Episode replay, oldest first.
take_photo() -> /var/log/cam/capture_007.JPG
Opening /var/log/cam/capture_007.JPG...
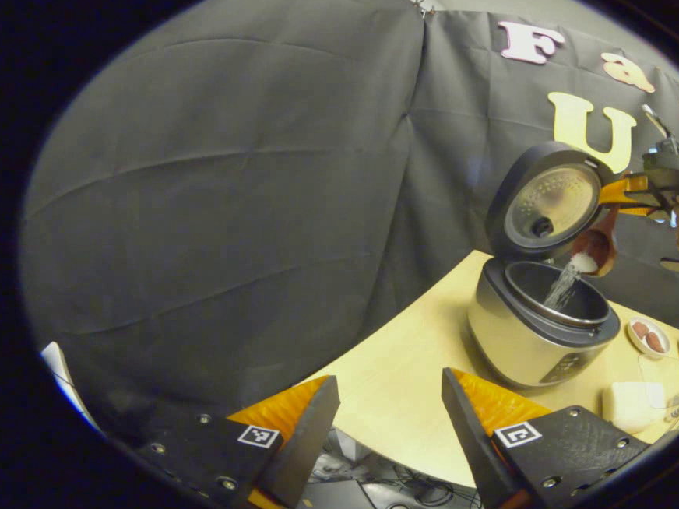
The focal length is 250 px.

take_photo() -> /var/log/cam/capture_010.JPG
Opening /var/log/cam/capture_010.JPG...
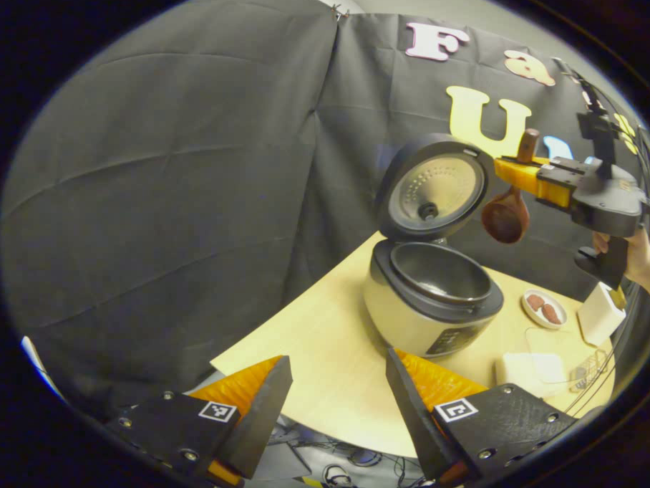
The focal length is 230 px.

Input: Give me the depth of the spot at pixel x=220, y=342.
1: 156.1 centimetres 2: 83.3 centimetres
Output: 2
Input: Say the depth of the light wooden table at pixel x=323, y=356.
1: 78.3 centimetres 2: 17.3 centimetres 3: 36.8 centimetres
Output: 3
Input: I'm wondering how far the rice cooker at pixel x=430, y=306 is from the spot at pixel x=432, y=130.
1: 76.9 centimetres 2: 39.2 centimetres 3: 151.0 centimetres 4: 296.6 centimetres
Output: 1
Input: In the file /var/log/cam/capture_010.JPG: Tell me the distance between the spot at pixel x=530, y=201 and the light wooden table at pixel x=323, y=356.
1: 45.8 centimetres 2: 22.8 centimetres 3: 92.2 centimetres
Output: 3
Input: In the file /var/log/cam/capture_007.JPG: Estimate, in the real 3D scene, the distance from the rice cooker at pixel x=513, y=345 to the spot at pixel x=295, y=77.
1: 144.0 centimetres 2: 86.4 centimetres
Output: 2
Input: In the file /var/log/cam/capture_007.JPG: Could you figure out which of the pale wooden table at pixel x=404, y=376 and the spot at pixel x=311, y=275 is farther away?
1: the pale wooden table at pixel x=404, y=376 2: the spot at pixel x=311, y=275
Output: 2
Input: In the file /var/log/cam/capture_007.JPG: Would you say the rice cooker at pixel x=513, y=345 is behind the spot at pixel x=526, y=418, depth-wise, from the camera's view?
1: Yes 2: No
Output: 1
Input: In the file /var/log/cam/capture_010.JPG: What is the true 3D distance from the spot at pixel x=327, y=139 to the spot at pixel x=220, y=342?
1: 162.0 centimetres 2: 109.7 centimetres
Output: 2
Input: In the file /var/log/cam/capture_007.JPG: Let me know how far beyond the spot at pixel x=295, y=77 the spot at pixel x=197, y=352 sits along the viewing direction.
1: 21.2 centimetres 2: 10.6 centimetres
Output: 2
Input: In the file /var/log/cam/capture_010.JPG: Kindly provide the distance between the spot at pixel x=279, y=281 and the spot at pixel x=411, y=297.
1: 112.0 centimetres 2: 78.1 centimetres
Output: 2
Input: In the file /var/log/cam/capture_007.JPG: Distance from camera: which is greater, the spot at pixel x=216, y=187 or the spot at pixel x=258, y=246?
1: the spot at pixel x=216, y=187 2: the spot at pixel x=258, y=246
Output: 2
